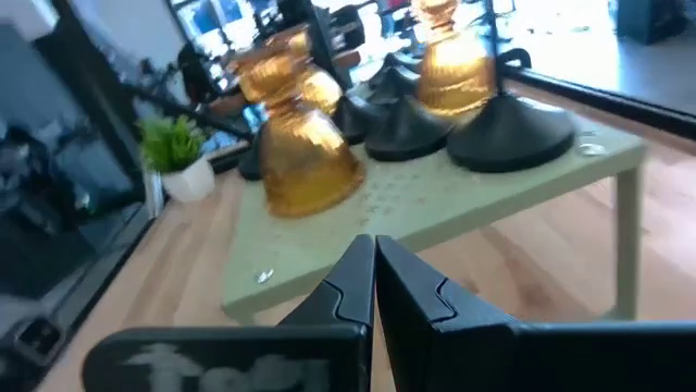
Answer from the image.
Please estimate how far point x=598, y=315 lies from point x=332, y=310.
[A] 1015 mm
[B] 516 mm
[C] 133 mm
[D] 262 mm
D

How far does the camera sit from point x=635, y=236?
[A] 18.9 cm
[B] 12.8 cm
A

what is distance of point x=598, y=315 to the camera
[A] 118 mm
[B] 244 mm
B

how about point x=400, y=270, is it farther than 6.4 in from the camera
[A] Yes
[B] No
B

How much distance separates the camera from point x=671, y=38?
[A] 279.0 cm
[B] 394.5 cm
A

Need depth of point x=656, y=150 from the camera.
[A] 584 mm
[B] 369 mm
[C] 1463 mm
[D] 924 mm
B

